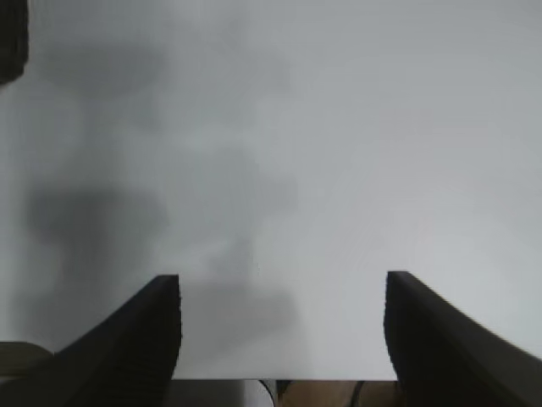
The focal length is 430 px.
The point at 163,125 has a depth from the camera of 308 millimetres.
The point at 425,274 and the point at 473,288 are 31 millimetres apart.
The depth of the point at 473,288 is 279 millimetres.
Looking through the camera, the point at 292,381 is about 273 millimetres away.
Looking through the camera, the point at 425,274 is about 282 millimetres away.
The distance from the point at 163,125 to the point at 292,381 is 192 millimetres.
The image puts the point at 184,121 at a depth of 308 millimetres.
